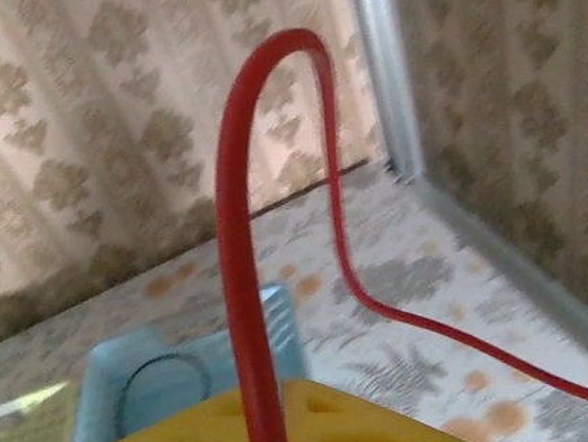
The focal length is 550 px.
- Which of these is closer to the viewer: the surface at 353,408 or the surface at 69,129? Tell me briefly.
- The surface at 353,408.
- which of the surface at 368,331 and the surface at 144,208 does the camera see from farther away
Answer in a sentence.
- The surface at 144,208 is more distant.
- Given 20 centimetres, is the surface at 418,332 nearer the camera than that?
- no
